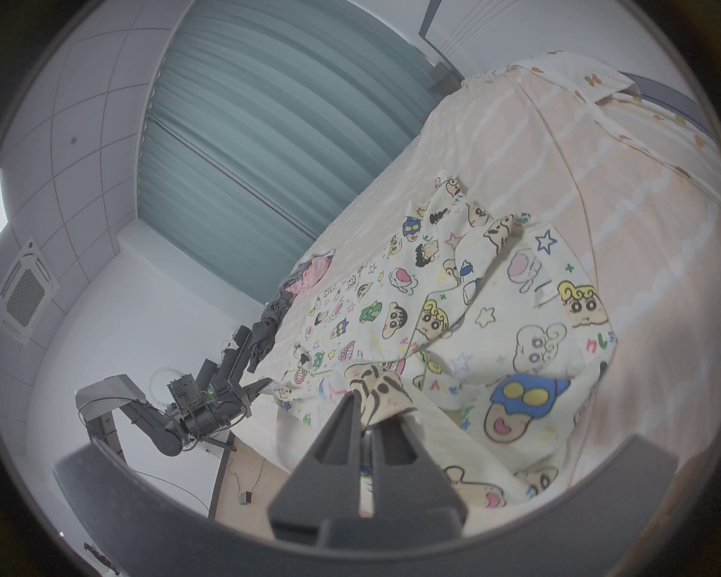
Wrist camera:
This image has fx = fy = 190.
**Question:** I'm trying to tell which is farther from the camera, the point at (370, 179) or the point at (442, 190). Reply in plain English.
**Answer:** The point at (370, 179), I'd say.

**Question:** Along the viewing direction, how far away is the point at (453, 251)? Reply in plain English.
**Answer:** Somewhere near 9.4 inches.

**Question:** Is the point at (484, 165) further back in the scene than the point at (214, 223)?
**Answer:** nope

**Question:** How far off is the point at (182, 248) from whoever took this picture? Reply in plain English.
**Answer:** About 82.7 inches.

